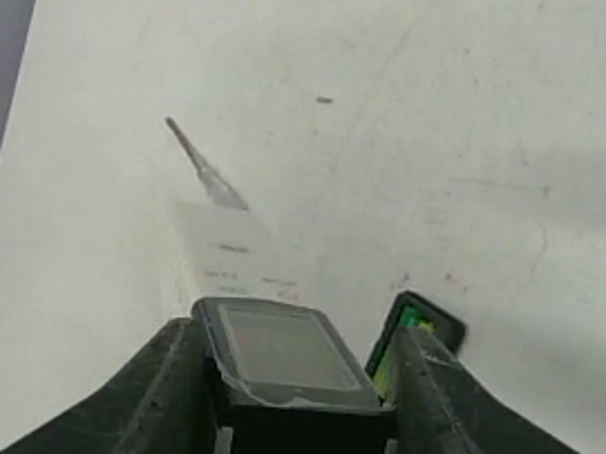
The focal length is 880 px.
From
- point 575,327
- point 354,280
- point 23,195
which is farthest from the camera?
point 23,195

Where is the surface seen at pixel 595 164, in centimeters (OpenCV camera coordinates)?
(11.2, -2.4, 33.5)

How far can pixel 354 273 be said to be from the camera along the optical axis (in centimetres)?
41.7

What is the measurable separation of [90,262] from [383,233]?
0.868ft

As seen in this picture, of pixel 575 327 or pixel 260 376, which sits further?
pixel 575 327

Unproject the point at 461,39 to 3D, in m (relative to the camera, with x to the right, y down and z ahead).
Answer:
(0.071, -0.084, 0.395)

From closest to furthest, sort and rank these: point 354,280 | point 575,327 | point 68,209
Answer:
1. point 575,327
2. point 354,280
3. point 68,209

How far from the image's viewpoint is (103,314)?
1.893ft

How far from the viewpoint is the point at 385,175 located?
0.41 metres

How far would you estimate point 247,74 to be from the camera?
1.668ft

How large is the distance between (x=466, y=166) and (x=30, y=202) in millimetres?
413

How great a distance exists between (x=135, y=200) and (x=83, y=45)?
0.16m

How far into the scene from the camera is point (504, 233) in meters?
0.36

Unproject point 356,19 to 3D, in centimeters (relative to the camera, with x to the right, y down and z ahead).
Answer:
(2.8, -10.6, 44.9)

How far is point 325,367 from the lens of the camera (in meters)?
0.14

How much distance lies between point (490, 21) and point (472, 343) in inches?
5.53

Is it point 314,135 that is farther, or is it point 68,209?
point 68,209

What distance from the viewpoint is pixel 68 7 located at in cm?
69.5

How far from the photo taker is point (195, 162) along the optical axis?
52.3 cm

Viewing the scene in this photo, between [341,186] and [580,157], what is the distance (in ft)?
0.43

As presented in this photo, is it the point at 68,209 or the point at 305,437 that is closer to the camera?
the point at 305,437

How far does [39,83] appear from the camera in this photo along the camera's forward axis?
27.91 inches

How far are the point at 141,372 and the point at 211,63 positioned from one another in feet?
1.43
